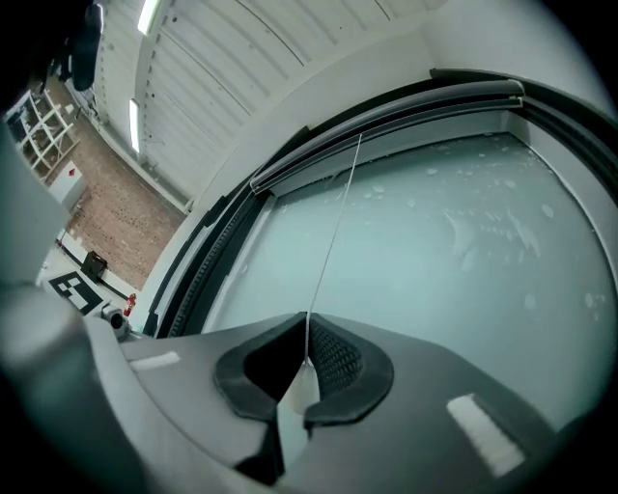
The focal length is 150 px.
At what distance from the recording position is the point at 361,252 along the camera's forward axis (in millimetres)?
209

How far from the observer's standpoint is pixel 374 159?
328mm

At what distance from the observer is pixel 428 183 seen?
0.193 m

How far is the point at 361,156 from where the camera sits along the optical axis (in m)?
0.332

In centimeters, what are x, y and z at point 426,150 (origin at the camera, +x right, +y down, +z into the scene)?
(25.9, -19.3, 23.2)

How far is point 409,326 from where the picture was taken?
119 millimetres

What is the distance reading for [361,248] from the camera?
21.2 centimetres

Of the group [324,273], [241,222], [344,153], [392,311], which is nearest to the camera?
[392,311]

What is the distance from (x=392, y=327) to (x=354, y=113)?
1101 millimetres

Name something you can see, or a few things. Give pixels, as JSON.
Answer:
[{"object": "rolled insect screen", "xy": [387, 108]}, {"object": "thin pull cord", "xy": [334, 236]}]

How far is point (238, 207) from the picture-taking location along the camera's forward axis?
503 mm

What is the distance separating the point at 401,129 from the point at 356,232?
0.856 feet

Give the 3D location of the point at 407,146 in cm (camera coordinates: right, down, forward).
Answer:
(23.8, -22.1, 26.5)

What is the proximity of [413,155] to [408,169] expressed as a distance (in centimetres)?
5.4

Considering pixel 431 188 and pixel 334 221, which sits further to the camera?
pixel 334 221

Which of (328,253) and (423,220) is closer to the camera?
(423,220)

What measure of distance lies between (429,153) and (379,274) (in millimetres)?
281

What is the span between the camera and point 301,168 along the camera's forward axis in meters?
0.415
